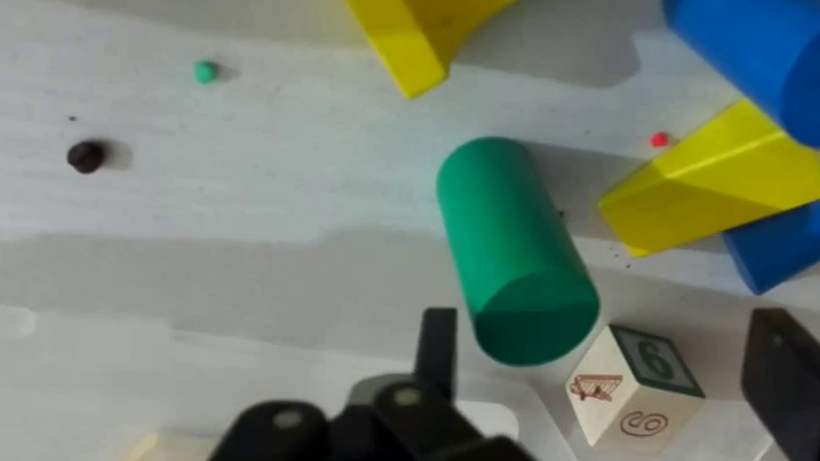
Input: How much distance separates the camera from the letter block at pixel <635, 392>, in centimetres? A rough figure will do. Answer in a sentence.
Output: Along the camera's viewing axis, the letter block at pixel <635, 392> is 23 cm out.
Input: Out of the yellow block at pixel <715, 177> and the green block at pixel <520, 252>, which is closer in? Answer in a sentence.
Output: Looking at the yellow block at pixel <715, 177> and the green block at pixel <520, 252>, the camera sits closer to the green block.
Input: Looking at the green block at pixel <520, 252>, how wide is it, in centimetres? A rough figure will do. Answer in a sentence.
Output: In reality, the green block at pixel <520, 252> is 3 cm wide.
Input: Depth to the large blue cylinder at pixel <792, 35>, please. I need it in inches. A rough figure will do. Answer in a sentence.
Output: The distance from the camera to the large blue cylinder at pixel <792, 35> is 5 in.
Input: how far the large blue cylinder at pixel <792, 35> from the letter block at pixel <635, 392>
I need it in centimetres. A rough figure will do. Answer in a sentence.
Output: The Euclidean distance from the large blue cylinder at pixel <792, 35> to the letter block at pixel <635, 392> measures 12 cm.
